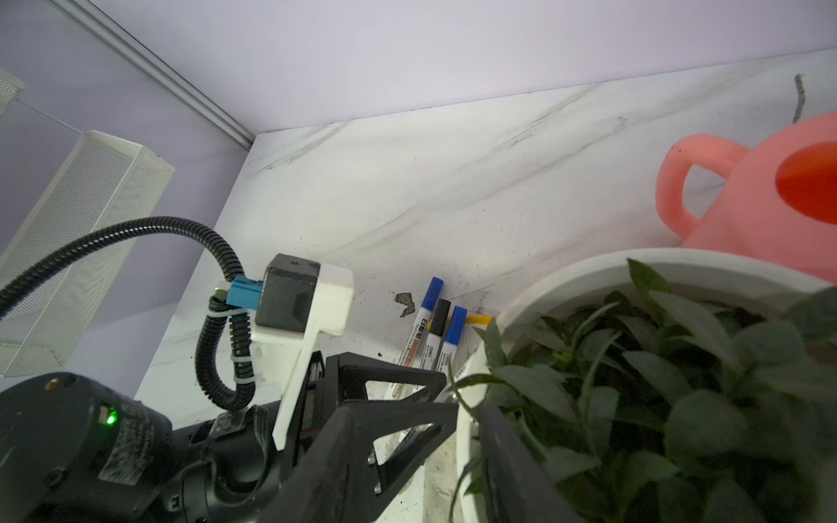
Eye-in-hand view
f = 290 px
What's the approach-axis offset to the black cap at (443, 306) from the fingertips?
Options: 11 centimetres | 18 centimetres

18 centimetres

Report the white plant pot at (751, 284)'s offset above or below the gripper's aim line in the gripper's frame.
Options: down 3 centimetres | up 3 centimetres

up 3 centimetres

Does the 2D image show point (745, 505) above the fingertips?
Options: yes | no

no

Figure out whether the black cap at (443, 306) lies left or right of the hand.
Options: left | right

right

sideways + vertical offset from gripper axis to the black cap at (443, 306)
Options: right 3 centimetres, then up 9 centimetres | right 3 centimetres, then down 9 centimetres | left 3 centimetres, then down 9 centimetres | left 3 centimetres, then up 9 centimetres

right 3 centimetres, then down 9 centimetres

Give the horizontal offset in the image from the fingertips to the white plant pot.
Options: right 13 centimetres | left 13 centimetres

right 13 centimetres

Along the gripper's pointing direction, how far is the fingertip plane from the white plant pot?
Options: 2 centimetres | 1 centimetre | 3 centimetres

3 centimetres

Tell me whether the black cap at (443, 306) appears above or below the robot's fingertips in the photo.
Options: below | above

above

